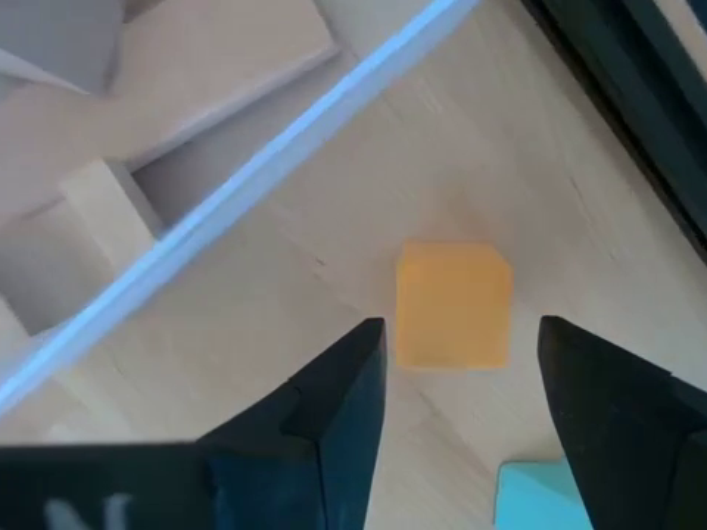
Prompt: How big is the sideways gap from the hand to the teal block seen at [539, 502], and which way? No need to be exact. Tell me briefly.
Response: 3cm right, roughly.

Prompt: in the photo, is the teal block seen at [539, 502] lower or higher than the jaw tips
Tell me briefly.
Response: In the photo, the teal block seen at [539, 502] appears lower than the jaw tips.

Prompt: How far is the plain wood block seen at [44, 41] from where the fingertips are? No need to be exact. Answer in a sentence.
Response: The gap is 12cm.

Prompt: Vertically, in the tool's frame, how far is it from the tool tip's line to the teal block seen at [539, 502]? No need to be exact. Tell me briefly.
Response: Around 8cm down, I think.

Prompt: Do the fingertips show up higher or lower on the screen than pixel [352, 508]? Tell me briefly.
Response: The fingertips are higher in the image.

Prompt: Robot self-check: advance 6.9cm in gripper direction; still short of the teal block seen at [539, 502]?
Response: no

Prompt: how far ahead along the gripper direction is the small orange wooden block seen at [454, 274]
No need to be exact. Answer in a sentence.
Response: It's 3cm.

